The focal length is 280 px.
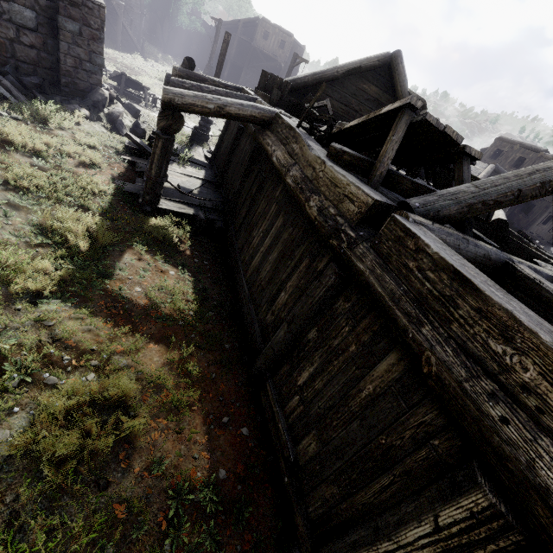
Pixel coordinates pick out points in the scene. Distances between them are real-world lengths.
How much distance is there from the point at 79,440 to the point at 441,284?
382cm

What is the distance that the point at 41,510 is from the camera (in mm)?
2428

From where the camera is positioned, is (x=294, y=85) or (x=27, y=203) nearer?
(x=27, y=203)

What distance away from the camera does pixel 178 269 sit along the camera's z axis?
237 inches

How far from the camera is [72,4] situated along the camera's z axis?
8680mm

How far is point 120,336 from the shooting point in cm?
404

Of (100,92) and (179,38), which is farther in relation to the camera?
(179,38)

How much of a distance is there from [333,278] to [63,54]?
12293 mm

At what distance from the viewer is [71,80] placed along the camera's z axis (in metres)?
9.80

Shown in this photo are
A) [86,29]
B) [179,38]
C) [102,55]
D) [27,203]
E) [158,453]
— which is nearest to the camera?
[158,453]

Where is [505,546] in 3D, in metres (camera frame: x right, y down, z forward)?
(1.36, 1.61, 1.65)

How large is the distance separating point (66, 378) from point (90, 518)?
1.51 metres

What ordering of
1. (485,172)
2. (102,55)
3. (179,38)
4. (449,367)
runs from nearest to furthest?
1. (449,367)
2. (102,55)
3. (485,172)
4. (179,38)

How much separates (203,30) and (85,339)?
181 ft

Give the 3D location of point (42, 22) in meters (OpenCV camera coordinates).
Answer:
(-7.36, -7.98, 8.70)

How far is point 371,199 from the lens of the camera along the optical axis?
323 centimetres

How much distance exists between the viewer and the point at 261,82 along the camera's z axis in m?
9.19

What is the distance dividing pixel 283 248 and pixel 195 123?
53.2 ft

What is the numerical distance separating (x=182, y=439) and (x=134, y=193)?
629cm

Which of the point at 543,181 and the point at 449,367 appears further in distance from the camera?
the point at 543,181

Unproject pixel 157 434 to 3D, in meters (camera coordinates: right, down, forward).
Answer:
(-1.41, 1.87, 3.27)

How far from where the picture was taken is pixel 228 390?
4254 mm

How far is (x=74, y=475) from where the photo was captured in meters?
2.71
